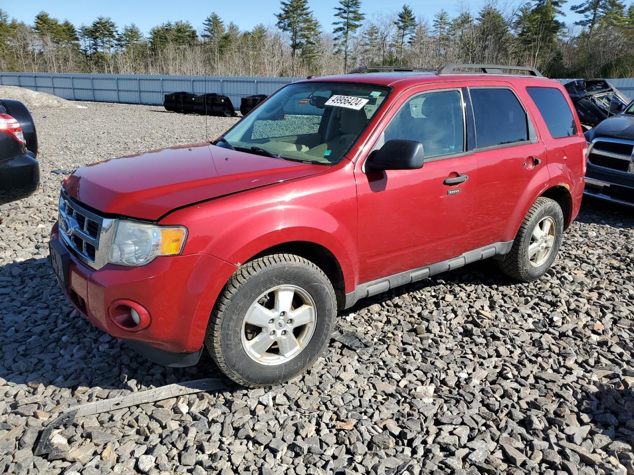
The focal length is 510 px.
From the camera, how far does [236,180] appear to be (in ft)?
10.1

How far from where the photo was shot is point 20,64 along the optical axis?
2549 inches

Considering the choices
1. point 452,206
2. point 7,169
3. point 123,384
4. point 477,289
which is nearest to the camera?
point 123,384

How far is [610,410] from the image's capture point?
320 cm

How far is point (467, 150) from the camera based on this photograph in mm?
4051

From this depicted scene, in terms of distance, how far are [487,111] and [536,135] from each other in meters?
0.69

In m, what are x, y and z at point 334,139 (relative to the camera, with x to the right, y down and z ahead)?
(0.12, -0.71, 3.70)

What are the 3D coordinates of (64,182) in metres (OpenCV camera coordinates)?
(-1.80, -0.39, 3.66)

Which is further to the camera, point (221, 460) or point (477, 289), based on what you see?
point (477, 289)

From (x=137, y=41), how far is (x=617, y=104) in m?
78.3

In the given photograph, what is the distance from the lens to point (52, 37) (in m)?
74.3

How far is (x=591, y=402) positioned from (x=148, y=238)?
114 inches

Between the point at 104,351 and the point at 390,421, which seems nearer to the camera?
the point at 390,421

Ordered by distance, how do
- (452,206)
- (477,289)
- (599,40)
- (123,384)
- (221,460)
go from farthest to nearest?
(599,40)
(477,289)
(452,206)
(123,384)
(221,460)

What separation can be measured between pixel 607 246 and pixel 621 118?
3.15 m

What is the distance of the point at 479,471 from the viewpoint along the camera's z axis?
8.79 ft

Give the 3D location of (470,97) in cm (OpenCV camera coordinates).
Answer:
(125, -114, 417)

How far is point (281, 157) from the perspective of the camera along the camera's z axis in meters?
3.61

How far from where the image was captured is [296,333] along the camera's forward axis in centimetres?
343

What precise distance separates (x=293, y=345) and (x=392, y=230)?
42.0 inches

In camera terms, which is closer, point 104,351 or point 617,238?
point 104,351

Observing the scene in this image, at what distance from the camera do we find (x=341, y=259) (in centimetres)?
337

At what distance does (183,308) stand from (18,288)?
8.70ft
